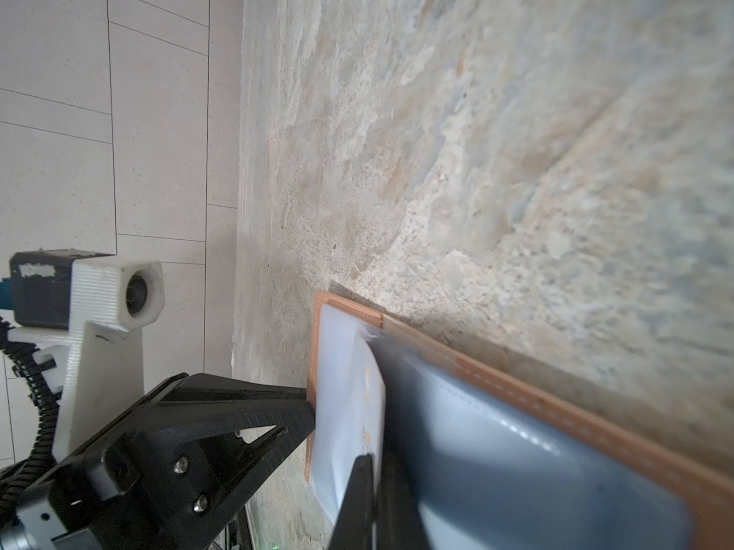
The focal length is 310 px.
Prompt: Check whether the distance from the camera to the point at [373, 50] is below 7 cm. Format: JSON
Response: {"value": false}

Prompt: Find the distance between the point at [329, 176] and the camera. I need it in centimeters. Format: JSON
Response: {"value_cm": 17.7}

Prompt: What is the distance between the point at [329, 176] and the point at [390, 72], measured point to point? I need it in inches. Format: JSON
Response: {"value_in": 2.5}

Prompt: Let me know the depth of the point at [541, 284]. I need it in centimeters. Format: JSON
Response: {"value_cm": 6.6}

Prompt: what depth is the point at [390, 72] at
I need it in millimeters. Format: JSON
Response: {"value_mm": 125}

